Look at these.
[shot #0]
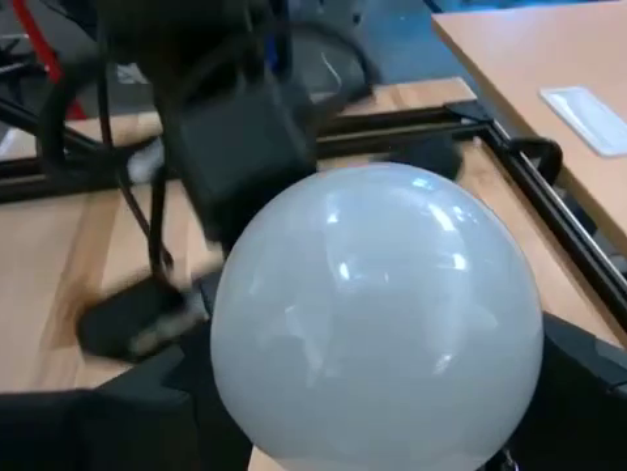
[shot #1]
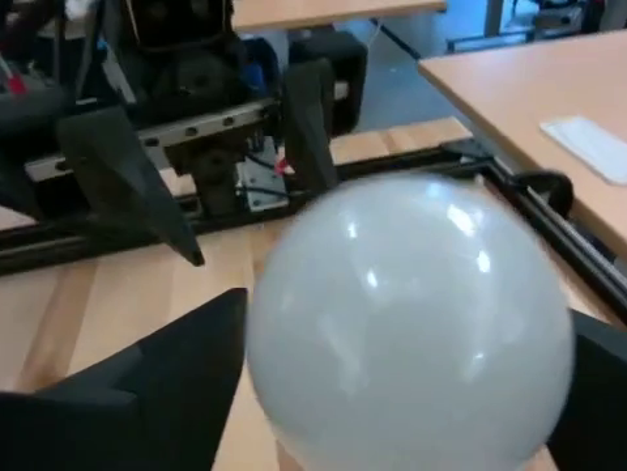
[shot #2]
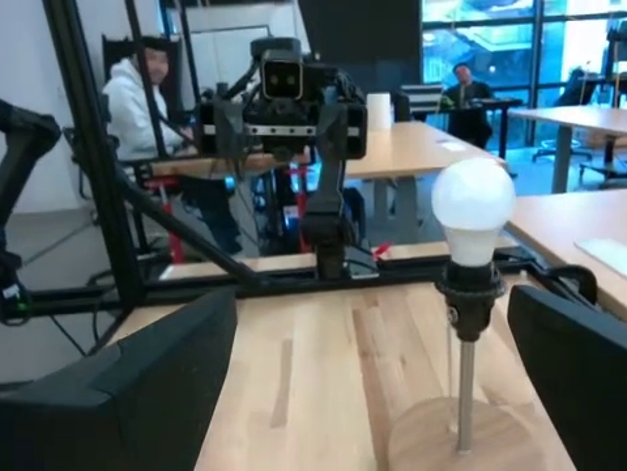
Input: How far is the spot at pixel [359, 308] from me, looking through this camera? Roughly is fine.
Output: about 72 cm
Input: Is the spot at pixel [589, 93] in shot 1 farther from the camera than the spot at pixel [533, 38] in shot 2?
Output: no
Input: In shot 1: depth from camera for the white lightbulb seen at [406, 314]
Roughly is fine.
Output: about 7 cm
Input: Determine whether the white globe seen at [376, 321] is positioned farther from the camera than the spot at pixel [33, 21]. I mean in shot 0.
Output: no
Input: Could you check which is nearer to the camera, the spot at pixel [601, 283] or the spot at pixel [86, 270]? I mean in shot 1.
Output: the spot at pixel [601, 283]
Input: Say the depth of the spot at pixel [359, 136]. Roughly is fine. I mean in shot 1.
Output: about 74 cm
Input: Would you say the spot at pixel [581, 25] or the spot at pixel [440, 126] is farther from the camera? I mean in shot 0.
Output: the spot at pixel [581, 25]
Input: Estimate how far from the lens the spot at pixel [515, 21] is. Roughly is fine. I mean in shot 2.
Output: about 412 cm
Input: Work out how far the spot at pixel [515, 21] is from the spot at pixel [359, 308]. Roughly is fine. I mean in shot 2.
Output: about 452 cm
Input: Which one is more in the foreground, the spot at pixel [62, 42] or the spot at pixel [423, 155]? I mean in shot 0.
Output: the spot at pixel [423, 155]
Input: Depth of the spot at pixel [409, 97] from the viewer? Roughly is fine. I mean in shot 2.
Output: about 409 cm
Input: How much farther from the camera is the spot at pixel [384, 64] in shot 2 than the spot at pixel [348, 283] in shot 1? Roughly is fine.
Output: 395 cm
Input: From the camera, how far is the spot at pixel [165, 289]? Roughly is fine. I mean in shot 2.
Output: about 84 cm
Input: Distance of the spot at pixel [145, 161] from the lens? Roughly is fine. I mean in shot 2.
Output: about 239 cm
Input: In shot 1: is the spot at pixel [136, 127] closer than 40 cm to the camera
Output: yes
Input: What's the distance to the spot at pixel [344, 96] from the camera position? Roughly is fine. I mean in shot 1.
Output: about 26 cm
